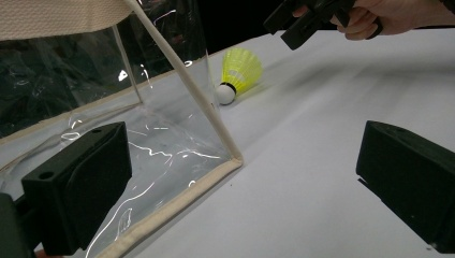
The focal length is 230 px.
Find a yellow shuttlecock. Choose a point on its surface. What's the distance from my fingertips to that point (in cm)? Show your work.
Where the fingertips would meet: at (247, 144), depth ≈ 11.4 cm
Yellow shuttlecock: at (241, 67), depth ≈ 33.5 cm
Ahead = object depth - fingertip depth = 33.5 - 11.4 = 22.1 cm
Right of the fingertips ≈ 1.1 cm
Down from the fingertips ≈ -9.7 cm
Total distance = sqrt(ahead^2 + right^2 + down^2) = sqrt(22.1^2 + 1.1^2 + (-9.7)^2) = 24.2 cm
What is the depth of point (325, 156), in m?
0.207
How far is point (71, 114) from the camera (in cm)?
37.4
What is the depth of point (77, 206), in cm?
6.3
